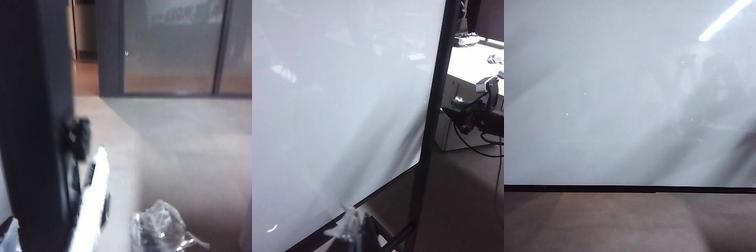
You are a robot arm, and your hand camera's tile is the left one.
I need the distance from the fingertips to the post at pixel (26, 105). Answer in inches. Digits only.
2.0
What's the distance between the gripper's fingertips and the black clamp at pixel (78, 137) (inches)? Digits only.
1.4
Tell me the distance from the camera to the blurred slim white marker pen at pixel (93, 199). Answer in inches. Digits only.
5.5
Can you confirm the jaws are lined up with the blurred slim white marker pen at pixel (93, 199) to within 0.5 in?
nope
